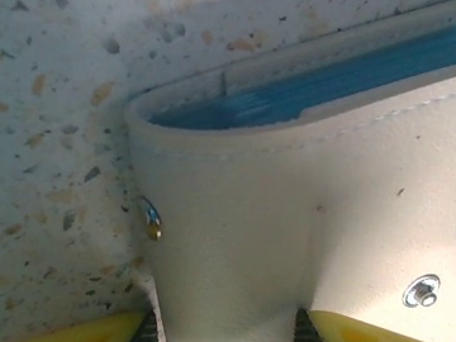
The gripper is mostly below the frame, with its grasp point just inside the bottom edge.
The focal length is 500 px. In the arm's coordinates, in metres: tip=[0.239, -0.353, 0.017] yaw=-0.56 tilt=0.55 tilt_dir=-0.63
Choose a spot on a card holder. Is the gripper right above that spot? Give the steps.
Card holder: pixel (300, 188)
Going straight down, the gripper lands at: (224, 333)
Error right in the picture ~ 0.006 m
Error up in the picture ~ 0.037 m
Picture right, in the arm's axes = (cos(yaw), sin(yaw)) = (cos(-0.56), sin(-0.56)) = (0.847, -0.531)
Picture up, in the arm's axes = (-sin(yaw), cos(yaw)) = (0.531, 0.847)
Move = error right * picture right + error up * picture up = 0.006 * (0.847, -0.531) + 0.037 * (0.531, 0.847) = (0.025, 0.028) m
Target = tip + move = (0.239, -0.353) + (0.025, 0.028) = (0.264, -0.325) m
Distance to move = sqrt(0.025**2 + 0.028**2) = 0.038 m
Lined up (within 0.02 m)? 0.038 >= 0.02, so no
